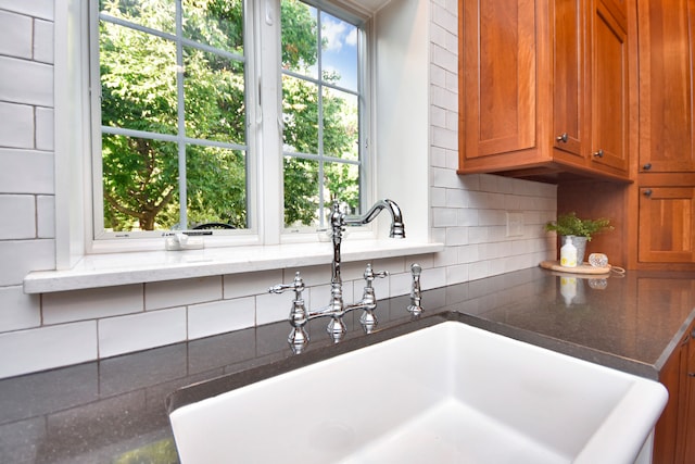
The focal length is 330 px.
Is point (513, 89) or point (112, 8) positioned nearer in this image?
point (112, 8)

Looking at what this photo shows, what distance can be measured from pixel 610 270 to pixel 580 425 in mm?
1373

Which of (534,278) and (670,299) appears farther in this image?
(534,278)

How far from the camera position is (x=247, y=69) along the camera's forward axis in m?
1.14

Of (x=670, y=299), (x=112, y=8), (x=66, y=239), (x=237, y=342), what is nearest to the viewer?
(x=66, y=239)

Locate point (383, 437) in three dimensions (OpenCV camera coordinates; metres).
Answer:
(0.09, 0.49, 0.79)

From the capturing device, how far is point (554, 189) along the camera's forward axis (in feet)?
6.59

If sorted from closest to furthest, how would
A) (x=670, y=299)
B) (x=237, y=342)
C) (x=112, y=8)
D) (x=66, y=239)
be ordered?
(x=66, y=239)
(x=237, y=342)
(x=112, y=8)
(x=670, y=299)

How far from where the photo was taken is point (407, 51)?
1354mm

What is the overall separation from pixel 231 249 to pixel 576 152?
1316 mm

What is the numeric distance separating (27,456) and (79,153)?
0.69 m

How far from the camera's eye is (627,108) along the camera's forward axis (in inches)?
66.4

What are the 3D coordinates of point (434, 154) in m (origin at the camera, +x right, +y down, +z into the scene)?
(0.35, -0.31, 1.32)

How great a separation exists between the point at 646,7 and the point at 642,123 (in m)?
0.59

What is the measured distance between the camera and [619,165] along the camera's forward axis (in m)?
1.62

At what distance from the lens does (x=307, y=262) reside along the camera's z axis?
3.05ft

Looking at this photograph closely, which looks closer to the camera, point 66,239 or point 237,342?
point 66,239

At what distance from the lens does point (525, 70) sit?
3.84 feet

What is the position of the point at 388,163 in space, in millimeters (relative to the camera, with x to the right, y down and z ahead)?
(177, -297, 1431)

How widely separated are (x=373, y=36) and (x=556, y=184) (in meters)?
1.40

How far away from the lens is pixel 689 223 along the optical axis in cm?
169

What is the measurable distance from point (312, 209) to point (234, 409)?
0.81 meters

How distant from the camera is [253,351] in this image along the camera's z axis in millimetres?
726
